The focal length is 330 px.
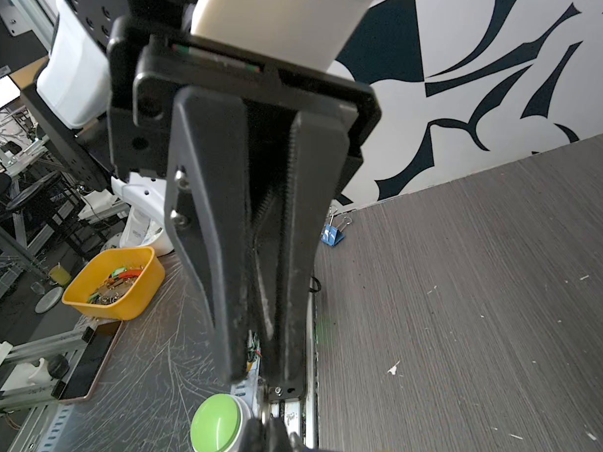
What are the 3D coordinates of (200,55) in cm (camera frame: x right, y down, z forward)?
(-3.4, -5.2, 10.8)

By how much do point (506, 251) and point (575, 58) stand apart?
33.1 cm

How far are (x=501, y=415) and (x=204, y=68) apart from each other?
41.2 centimetres

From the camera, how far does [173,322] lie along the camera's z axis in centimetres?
61.6

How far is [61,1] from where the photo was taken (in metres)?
0.218

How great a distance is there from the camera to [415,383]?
15.89 inches

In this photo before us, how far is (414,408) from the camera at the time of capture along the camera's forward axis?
0.385m

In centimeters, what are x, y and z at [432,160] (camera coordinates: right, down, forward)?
(25.2, -11.8, 69.9)

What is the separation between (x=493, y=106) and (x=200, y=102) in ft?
2.191

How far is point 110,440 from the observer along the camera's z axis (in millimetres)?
475

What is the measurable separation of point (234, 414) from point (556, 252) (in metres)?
0.458

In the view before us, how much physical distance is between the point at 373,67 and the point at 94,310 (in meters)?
0.700

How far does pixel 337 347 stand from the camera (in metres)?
0.471

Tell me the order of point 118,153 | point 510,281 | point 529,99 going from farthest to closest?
point 529,99 > point 510,281 > point 118,153

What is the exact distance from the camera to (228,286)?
0.092 m

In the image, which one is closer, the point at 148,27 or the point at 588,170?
the point at 148,27

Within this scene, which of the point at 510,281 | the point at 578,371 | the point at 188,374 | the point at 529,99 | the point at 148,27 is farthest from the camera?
the point at 529,99

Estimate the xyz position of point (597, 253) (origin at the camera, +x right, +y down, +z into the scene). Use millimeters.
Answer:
(358, 34, 451)

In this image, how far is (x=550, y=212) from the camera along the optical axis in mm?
518

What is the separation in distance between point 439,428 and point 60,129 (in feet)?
1.670

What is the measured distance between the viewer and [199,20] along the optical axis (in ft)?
0.357

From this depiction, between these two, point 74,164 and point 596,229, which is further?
point 596,229

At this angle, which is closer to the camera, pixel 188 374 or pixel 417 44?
pixel 188 374
